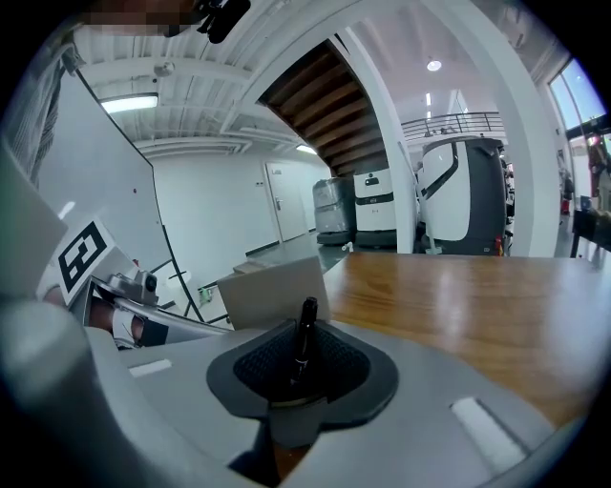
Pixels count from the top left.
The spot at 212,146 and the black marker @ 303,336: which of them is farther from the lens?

spot at 212,146

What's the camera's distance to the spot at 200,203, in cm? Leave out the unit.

211.3

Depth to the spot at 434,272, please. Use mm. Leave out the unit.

286

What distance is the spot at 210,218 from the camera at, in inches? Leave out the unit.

88.5

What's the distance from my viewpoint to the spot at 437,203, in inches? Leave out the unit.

33.1

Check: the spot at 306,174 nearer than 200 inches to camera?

Yes.

